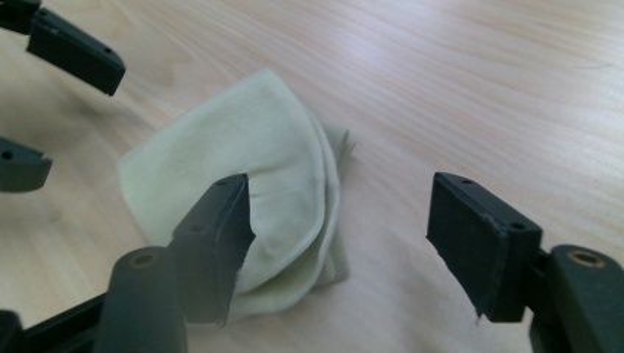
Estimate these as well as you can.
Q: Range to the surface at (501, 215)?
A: 7.2 cm
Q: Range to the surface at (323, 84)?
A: 18.2 cm
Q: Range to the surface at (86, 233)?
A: 13.9 cm
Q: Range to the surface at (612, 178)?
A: 13.7 cm
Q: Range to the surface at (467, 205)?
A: 7.9 cm
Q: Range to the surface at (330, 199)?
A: 11.3 cm
